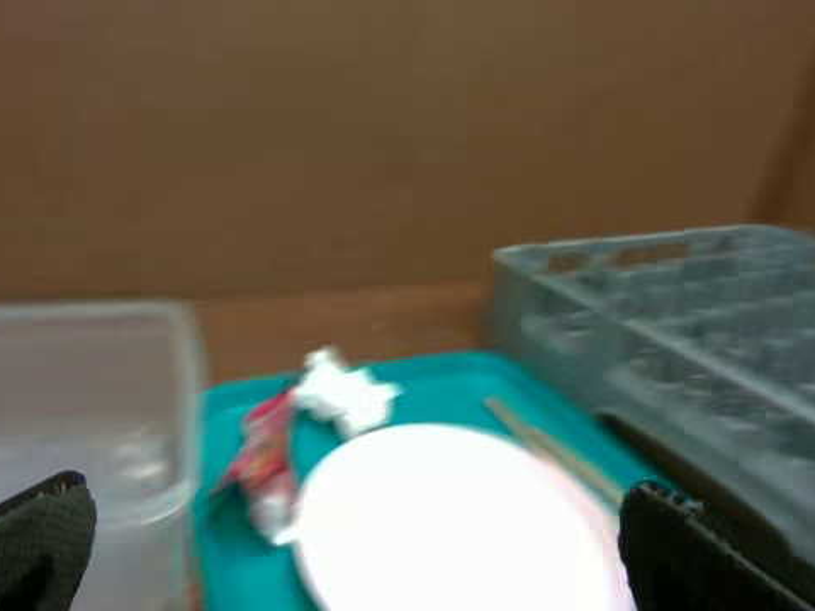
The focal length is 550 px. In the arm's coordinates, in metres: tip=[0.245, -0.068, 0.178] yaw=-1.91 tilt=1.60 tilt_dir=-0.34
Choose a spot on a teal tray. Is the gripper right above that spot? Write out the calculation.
Teal tray: at (447, 381)
Going straight down, the gripper lands: below the picture
Error right in the picture ≈ 0.098 m
Error up in the picture ≈ 0.351 m
Picture right, in the arm's axes = (cos(yaw), sin(yaw)) = (cos(-1.91), sin(-1.91)) = (-0.333, -0.943)
Picture up, in the arm's axes = (-sin(yaw), cos(yaw)) = (0.943, -0.333)
Move = error right × picture right + error up × picture up = 0.098 × (-0.333, -0.943) + 0.351 × (0.943, -0.333) = (0.298, -0.209) m
New position = tip + move = (0.245, -0.068) + (0.298, -0.209) = (0.543, -0.277) m
Length of the move = √(0.298² + (-0.209)²) = 0.364 m
Lined up (within 0.02 m)? 0.364 ≥ 0.02, so no
